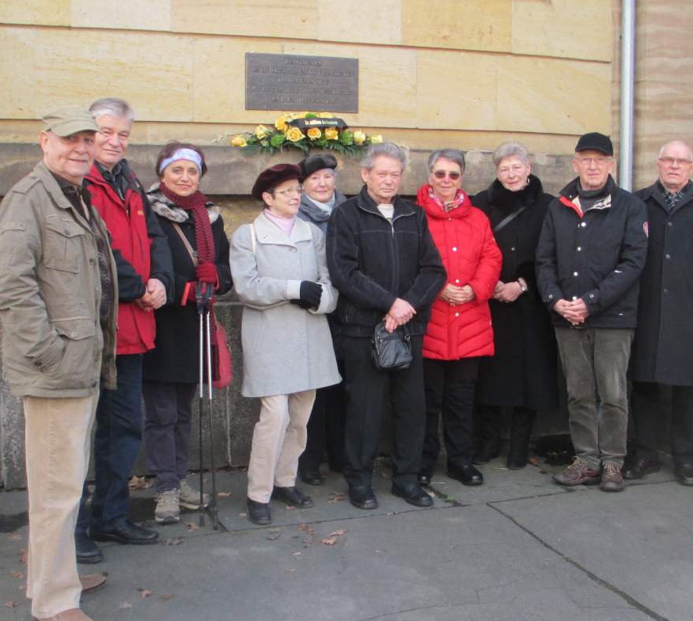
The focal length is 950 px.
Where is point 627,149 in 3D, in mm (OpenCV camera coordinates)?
(2160, -1239, 7236)

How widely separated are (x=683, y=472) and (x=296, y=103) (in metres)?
3.50

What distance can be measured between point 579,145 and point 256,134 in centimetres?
208

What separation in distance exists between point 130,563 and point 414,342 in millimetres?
1932

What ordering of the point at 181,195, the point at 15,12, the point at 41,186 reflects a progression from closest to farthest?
the point at 41,186
the point at 181,195
the point at 15,12

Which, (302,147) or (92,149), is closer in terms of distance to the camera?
(92,149)

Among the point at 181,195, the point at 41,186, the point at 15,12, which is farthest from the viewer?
the point at 15,12

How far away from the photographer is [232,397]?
6.12 m

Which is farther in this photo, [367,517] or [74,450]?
[367,517]

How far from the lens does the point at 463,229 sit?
5652 mm

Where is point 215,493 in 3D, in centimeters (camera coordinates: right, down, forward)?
(-72, 101, 523)

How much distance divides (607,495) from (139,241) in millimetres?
3080

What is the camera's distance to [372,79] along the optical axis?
667 centimetres

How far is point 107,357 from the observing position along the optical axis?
414 cm

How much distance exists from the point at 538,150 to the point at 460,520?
125 inches

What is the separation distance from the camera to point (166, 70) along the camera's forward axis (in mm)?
6238

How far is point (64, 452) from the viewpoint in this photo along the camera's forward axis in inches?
146

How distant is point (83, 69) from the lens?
6047mm

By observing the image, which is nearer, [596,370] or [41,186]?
[41,186]

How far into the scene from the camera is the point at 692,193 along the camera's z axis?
5.71m

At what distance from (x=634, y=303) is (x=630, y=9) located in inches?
108

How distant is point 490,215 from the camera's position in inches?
241

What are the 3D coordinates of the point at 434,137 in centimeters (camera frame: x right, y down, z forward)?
(64, -126, 688)
